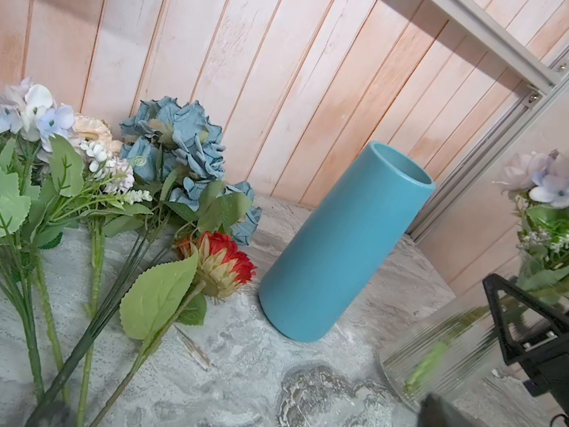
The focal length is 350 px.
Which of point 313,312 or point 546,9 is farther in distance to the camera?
point 546,9

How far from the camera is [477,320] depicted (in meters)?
0.414

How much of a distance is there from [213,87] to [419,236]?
625mm

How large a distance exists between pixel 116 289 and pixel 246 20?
37.6 centimetres

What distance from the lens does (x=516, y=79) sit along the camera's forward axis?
0.738 m

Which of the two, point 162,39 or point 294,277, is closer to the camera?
point 294,277

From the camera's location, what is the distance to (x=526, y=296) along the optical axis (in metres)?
0.369

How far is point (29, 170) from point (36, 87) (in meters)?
0.063

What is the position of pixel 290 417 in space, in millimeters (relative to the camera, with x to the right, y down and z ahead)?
(4, 184, 338)

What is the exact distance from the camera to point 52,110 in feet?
0.887

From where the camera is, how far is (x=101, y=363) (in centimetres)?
27.5

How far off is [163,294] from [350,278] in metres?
0.185

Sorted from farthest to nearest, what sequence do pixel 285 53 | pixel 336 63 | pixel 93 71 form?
pixel 336 63 → pixel 285 53 → pixel 93 71

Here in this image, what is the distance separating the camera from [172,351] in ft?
1.044

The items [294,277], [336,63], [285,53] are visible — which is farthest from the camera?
[336,63]

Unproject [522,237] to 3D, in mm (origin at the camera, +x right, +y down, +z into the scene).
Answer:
(240, 23, 389)

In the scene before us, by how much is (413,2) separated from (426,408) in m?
0.604

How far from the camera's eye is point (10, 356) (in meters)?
0.241

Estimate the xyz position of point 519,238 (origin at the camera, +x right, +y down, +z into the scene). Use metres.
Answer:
(0.240, 0.024, 0.392)

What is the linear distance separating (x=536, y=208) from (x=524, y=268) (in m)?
0.068

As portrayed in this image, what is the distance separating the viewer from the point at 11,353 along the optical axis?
243 mm

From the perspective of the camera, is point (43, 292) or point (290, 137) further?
point (290, 137)

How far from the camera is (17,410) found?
222 mm
